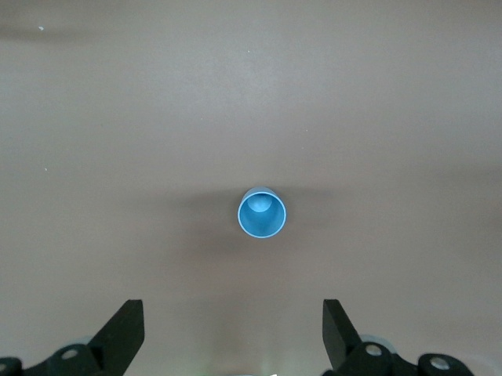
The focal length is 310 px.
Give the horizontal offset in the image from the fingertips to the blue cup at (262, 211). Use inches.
right: 1.1

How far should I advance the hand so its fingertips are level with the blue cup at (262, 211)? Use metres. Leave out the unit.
0.426

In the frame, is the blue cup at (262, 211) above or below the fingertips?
above

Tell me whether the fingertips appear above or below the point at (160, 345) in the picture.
above

